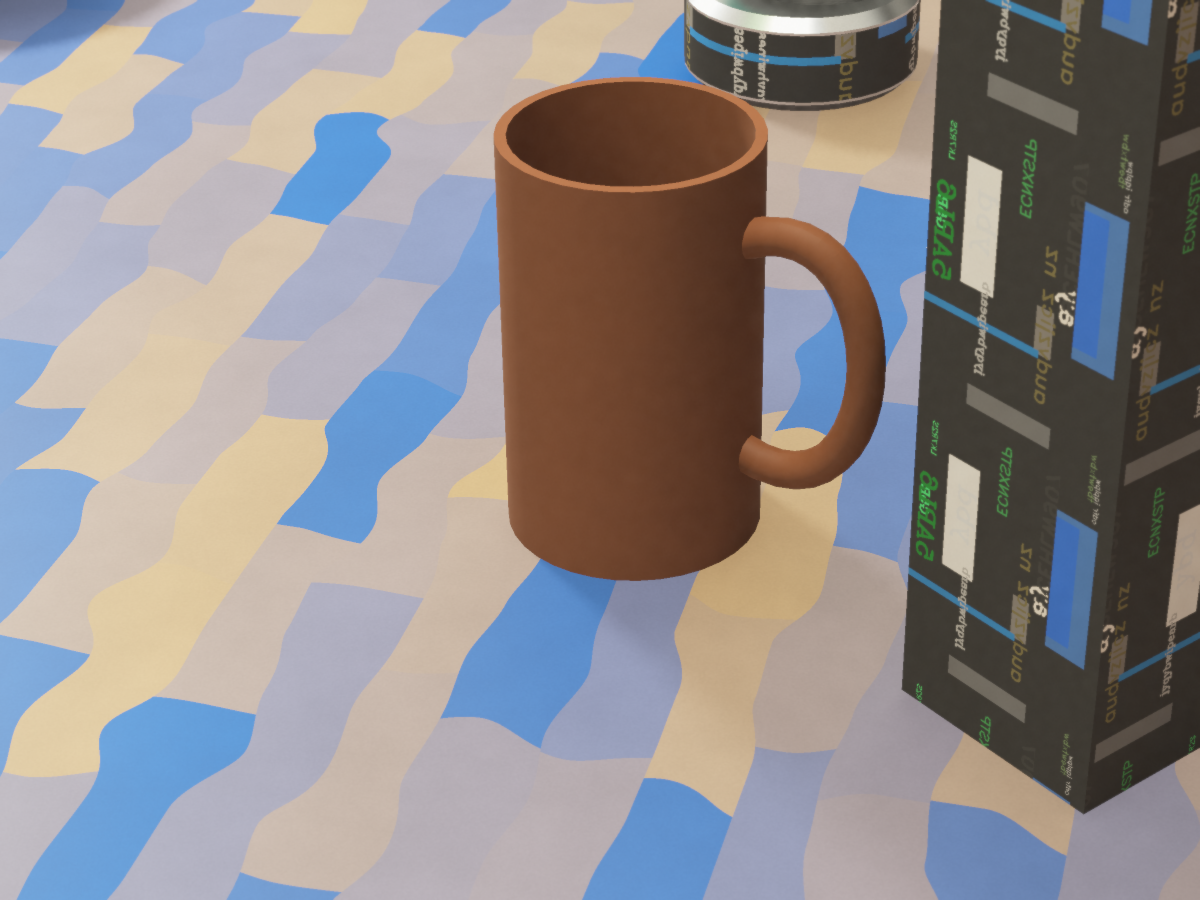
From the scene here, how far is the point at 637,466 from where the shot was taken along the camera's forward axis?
25.72 inches

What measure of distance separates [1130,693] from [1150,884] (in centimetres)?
4.2

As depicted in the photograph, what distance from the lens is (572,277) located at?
62.9 centimetres

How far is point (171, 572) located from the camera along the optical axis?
67.8cm

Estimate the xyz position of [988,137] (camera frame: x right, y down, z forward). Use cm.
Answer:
(8.0, -6.5, 53.8)

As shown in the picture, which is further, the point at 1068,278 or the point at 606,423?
the point at 606,423

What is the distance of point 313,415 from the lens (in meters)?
0.745

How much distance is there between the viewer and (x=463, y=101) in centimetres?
93.1

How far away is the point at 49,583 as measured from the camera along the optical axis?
67.5cm

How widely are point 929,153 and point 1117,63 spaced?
1.271ft

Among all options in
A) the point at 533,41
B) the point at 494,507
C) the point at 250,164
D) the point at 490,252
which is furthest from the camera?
the point at 533,41

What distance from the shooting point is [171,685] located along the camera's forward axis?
63.6 centimetres

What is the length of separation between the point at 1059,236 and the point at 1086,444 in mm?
46

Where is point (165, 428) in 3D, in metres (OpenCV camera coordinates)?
(-0.124, -0.006, 0.740)

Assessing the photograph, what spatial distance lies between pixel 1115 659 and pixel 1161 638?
0.015m

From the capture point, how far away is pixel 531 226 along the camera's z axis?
63.0 centimetres

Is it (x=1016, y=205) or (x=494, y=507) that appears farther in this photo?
(x=494, y=507)
